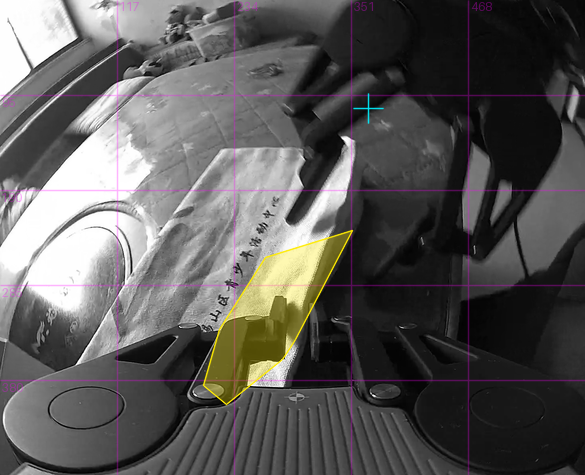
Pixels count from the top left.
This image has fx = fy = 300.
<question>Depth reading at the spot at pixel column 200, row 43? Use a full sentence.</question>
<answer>The estimated depth of the spot at pixel column 200, row 43 from the camera is 167.6 centimeters.</answer>
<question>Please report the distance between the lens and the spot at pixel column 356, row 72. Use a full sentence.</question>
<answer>Measured from the camera, the spot at pixel column 356, row 72 is 12.8 centimeters away.</answer>
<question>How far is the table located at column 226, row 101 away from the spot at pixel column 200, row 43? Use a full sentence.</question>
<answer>The distance from the table located at column 226, row 101 to the spot at pixel column 200, row 43 is 178.0 centimeters.</answer>
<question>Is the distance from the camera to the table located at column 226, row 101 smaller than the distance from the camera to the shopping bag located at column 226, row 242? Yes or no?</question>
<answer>No.</answer>
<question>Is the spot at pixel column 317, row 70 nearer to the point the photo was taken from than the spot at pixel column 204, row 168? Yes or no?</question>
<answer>Yes.</answer>
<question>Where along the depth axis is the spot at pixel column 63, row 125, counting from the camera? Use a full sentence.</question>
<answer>From the viewpoint of this photo, the spot at pixel column 63, row 125 is 147.9 centimeters away.</answer>
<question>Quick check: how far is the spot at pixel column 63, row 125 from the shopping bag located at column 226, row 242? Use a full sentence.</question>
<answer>From the spot at pixel column 63, row 125 to the shopping bag located at column 226, row 242 it is 209.6 centimeters.</answer>
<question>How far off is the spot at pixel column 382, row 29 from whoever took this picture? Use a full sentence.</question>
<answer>Measured from the camera, the spot at pixel column 382, row 29 is 11.3 centimeters away.</answer>
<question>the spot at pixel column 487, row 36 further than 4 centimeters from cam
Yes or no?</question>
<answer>Yes.</answer>
